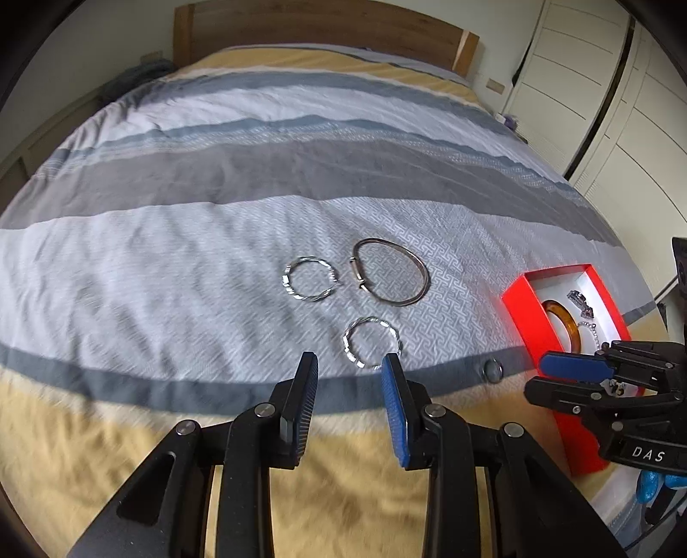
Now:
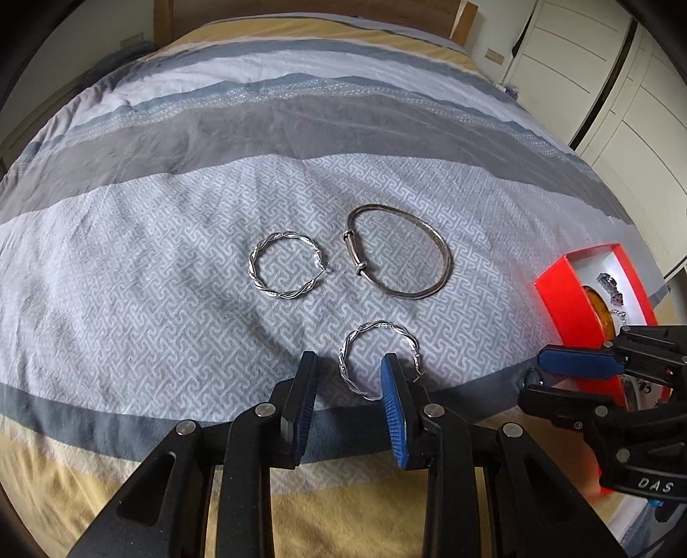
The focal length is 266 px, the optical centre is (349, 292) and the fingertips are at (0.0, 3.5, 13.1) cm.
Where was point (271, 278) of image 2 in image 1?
[299, 287]
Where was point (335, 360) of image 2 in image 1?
[342, 343]
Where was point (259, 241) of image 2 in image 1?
[290, 262]
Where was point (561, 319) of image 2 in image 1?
[521, 324]
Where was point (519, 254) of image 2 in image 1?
[488, 275]
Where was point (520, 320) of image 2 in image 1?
[482, 323]
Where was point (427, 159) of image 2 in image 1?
[417, 200]
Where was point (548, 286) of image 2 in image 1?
[511, 299]
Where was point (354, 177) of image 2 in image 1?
[359, 216]
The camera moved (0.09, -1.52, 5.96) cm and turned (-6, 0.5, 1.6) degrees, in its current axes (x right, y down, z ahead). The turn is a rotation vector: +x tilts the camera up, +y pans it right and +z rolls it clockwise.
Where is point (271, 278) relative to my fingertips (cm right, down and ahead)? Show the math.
Match in image 1: (299, 287)
Lens distortion: small
With the camera's turn undone = (299, 287) rotated by (6, -0.5, -1.6) degrees = (296, 260)
Disparity in x = 296 − 271 = 25 px
Pixels from centre = 296 − 349 = -53 px
Depth = (focal length × move right − pixels from centre × move ahead) ÷ disparity = (266 × 0.09 − (-53) × 5.96) ÷ 25 = (23.94 − (-315.88)) ÷ 25 = 339.82 ÷ 25 = 13.6 cm
Right of the camera = (x − centre x) × depth ÷ focal length = (271 − 349) × 13.6 ÷ 266 = -4.0 cm
Down from the camera = (y − centre y) × depth ÷ focal length = (278 − 292) × 13.6 ÷ 266 = -0.7 cm
Offset = (right, down, depth) − fingertips = (-4.0, -0.7, 13.6) − (0.0, 3.5, 13.1) = (-4.0, -4.2, 0.5) cm
If I closed now, would that point be between the fingertips? no
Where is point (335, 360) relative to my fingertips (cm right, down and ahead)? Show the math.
Match in image 1: (342, 343)
Lens distortion: small
With the camera's turn undone = (342, 343) rotated by (6, -0.5, -1.6) degrees = (341, 315)
Disparity in y = 315 − 360 = -45 px
Pixels from centre = 315 − 292 = 23 px
Depth = (focal length × move down − pixels from centre × move ahead) ÷ disparity = (266 × (-1.52) − 23 × 5.96) ÷ (-45) = (-404.32 − 137.08) ÷ (-45) = -541.4 ÷ (-45) = 12.0 cm
Right of the camera = (x − centre x) × depth ÷ focal length = (335 − 349) × 12.0 ÷ 266 = -0.6 cm
Down from the camera = (y − centre y) × depth ÷ focal length = (360 − 292) × 12.0 ÷ 266 = 3.1 cm
Offset = (right, down, depth) − fingertips = (-0.6, 3.1, 12.0) − (0.0, 3.5, 13.1) = (-0.6, -0.4, -1.1) cm
If I closed now, would that point be between the fingertips? yes
